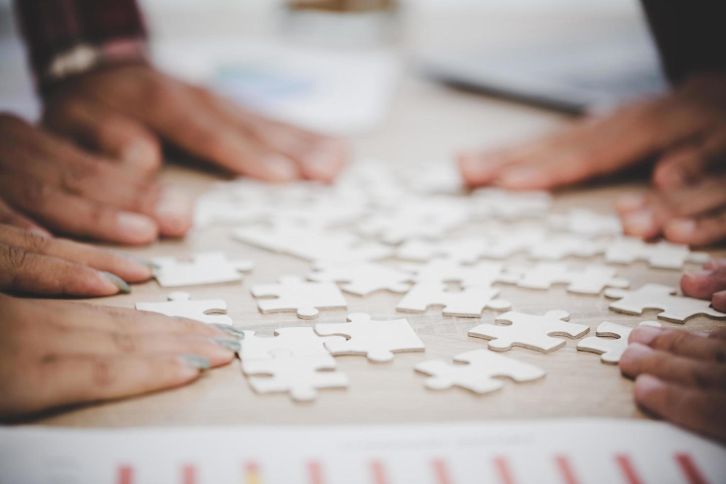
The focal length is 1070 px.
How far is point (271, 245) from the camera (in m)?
0.55
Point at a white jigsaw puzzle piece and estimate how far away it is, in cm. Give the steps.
Pixel: (476, 371)
Endpoints: (414, 369), (543, 370)
Size in pixels = sqrt((543 - 414)^2 + (370 - 369)^2) = 129 px
Actual size: about 5.2 cm
Distance from the camera = focal length * actual size / size in pixels = 1070 * 5.2 / 129 = 43.1 cm
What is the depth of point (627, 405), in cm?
41.4
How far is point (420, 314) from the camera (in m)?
0.48
